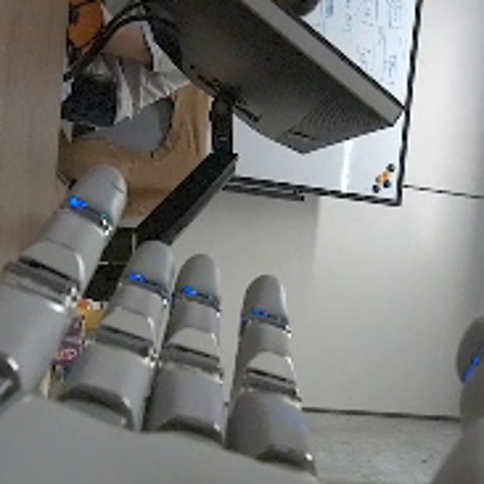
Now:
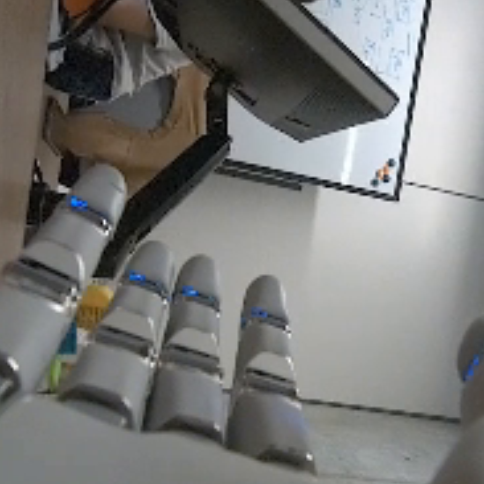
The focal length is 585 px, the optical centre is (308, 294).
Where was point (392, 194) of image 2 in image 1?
[394, 199]
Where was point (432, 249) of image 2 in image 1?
[434, 252]
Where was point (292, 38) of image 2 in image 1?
[297, 56]
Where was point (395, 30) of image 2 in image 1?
[387, 36]
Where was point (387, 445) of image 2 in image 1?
[404, 449]
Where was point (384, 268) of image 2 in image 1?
[388, 274]
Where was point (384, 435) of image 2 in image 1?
[397, 440]
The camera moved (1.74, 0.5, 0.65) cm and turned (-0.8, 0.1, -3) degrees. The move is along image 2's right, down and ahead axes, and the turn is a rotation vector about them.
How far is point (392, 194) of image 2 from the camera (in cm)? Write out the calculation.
Same point in image 1: (394, 199)
Lens distortion: small, but non-square pixels can throw off triangulation
Depth ~ 212.5 cm
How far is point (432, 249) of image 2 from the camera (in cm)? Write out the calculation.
Same point in image 1: (434, 252)
Lens distortion: small
Without the rotation = (434, 252) rotated by (0.8, -0.1, 3) degrees = (435, 250)
Disparity in x = 435 - 432 = 3 px, too small to triangulate
Depth ~ 240.6 cm
